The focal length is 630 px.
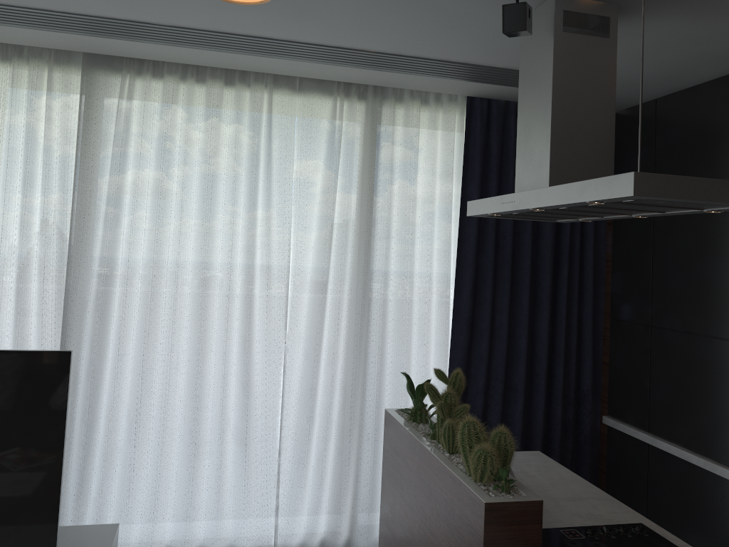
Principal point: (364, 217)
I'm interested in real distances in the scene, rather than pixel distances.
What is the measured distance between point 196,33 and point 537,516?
2261 mm

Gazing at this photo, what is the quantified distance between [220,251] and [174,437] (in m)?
0.98

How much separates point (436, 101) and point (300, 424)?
1946mm

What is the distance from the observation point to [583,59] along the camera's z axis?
218cm

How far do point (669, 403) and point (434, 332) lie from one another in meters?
1.24

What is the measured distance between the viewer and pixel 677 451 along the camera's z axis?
3061 mm

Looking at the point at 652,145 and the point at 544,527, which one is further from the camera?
the point at 652,145

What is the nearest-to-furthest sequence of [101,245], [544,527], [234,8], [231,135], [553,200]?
[553,200] < [544,527] < [234,8] < [101,245] < [231,135]

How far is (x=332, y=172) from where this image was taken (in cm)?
340

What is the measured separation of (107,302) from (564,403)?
260cm

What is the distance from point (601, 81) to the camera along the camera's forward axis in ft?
7.20

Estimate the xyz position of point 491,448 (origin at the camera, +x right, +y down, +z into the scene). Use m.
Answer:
(0.38, 0.69, 1.88)

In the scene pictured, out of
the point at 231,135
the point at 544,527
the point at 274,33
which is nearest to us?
the point at 544,527

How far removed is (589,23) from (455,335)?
187cm

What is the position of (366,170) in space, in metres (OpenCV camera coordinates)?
(0.01, -0.26, 3.49)

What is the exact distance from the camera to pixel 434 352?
358 cm

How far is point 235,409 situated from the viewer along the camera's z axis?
330 centimetres

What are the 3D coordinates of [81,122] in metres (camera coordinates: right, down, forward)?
(-1.43, -0.48, 3.17)

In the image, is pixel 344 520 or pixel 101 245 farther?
pixel 344 520

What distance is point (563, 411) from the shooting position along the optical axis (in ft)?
12.1

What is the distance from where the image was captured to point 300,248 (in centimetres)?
339

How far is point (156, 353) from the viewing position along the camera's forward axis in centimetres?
322

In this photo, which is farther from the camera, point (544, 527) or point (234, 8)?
point (234, 8)
